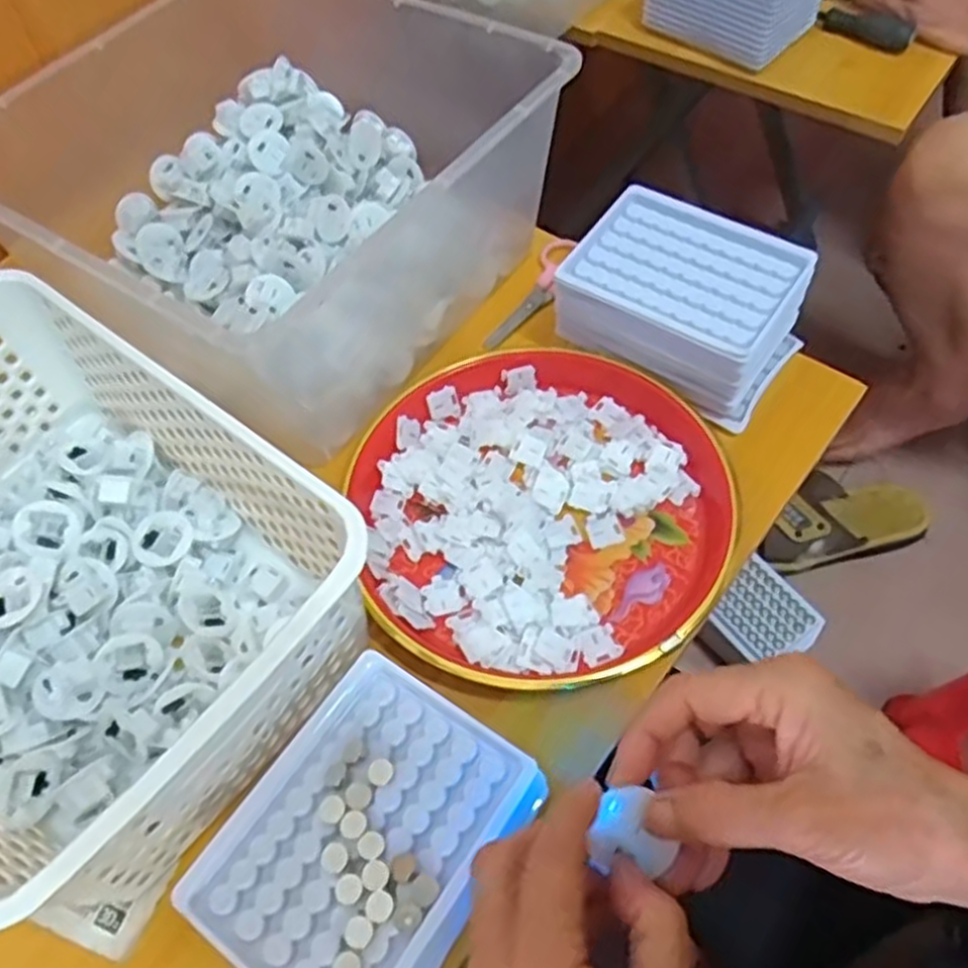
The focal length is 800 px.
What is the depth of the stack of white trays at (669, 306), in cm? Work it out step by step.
Edge pixels: (569, 253), (774, 364)
Actual span ≈ 15.0 cm
Apparent span = √((774 - 569)² + (364 - 253)²) = 233 px
Depth = focal length × actual span / apparent span = 800 × 15.0 / 233 = 51.5 cm
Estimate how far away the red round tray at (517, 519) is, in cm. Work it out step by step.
Edge pixels: (349, 499), (737, 499)
Actual span ≈ 22.7 cm
Apparent span = 737 - 349 = 388 px
Depth = focal length × actual span / apparent span = 800 × 22.7 / 388 = 46.8 cm
